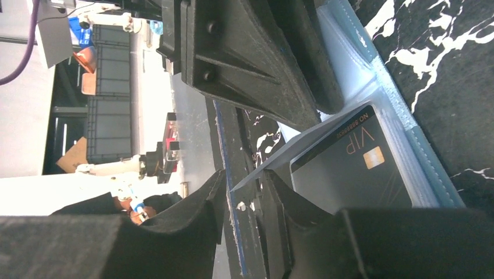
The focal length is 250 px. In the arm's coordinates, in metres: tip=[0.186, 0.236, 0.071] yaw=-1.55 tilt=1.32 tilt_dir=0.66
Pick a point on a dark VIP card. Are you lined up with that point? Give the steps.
Dark VIP card: pixel (345, 174)
Spot straight below the gripper: (327, 169)
Gap right in the picture ≈ 0.016 m
Gap up in the picture ≈ -0.001 m
Picture right, in the arm's axes = (cos(yaw), sin(yaw)) = (cos(-1.55), sin(-1.55)) = (0.021, -1.000)
Picture up, in the arm's axes = (-sin(yaw), cos(yaw)) = (1.000, 0.021)
Move = gap right × picture right + gap up × picture up = 0.016 × (0.021, -1.000) + (-0.001) × (1.000, 0.021) = (-0.001, -0.016) m
New position = tip + move = (0.186, 0.236) + (-0.001, -0.016) = (0.185, 0.220) m
Length of the move = √((-0.001)² + (-0.016)²) = 0.016 m
Lined up (within 0.02 m)? 0.016 < 0.02, so yes
